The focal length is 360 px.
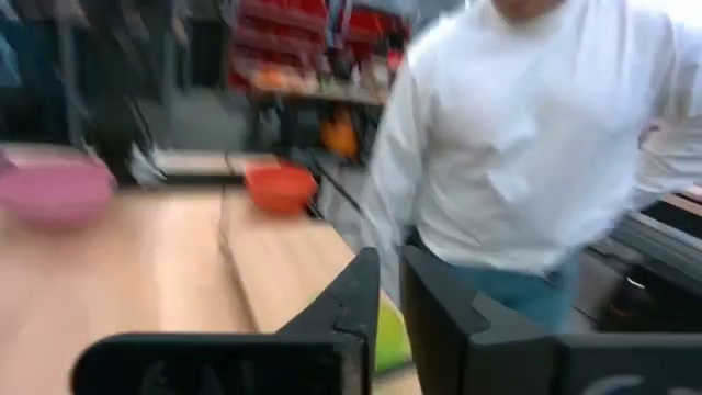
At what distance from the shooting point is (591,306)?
2.131m

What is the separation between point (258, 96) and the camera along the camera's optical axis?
116.43 inches

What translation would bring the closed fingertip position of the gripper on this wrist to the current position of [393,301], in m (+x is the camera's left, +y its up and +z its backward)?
(-0.048, -0.131, -0.412)

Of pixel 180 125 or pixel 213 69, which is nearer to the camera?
pixel 180 125

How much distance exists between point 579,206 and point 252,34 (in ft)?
11.097

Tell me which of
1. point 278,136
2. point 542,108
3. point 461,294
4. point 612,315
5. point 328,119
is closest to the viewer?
point 461,294

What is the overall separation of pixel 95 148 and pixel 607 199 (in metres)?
0.865

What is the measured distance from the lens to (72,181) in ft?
1.942

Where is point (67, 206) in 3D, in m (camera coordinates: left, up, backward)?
(0.427, -0.012, -0.525)

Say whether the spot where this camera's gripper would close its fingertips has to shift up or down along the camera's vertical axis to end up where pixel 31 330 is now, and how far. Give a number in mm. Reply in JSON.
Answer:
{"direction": "down", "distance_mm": 128}

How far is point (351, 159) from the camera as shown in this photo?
352.8cm

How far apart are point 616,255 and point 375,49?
2.834 m

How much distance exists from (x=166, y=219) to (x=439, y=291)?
66.2cm

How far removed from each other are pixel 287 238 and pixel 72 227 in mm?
342

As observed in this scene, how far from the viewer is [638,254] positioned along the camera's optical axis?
6.297 ft

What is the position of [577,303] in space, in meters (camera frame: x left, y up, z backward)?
(-1.366, -0.635, -2.141)

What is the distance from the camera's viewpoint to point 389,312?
0.430 m

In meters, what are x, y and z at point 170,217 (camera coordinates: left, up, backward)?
(0.332, -0.034, -0.643)

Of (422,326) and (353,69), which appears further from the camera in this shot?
(353,69)

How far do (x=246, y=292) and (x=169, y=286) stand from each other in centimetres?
12.6

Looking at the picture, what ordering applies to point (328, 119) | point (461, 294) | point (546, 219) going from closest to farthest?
point (461, 294) → point (546, 219) → point (328, 119)

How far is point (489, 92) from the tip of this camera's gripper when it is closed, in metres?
0.446

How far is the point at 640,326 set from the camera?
6.122 feet

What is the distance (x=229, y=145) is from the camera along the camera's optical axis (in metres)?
2.998

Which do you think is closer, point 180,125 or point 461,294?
point 461,294

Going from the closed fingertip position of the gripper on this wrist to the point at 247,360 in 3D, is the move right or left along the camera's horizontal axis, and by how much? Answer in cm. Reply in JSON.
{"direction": "left", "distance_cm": 2.1}

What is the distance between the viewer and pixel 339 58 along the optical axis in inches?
139.17
